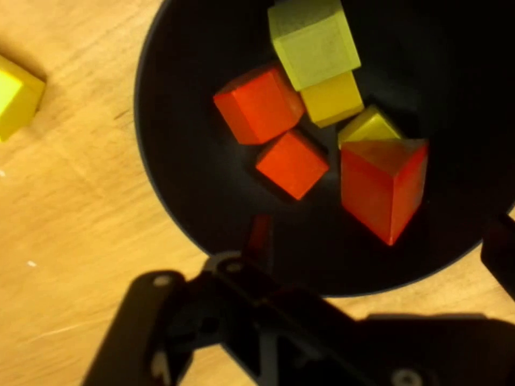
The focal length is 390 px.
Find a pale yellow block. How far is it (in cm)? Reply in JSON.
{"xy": [370, 127], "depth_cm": 20.6}
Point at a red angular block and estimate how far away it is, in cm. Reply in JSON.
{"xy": [382, 164], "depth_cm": 18.6}
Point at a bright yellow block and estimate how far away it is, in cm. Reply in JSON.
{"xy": [5, 90], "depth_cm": 19.1}
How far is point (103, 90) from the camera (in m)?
0.219
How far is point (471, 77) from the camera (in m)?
0.190
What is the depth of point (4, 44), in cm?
20.7
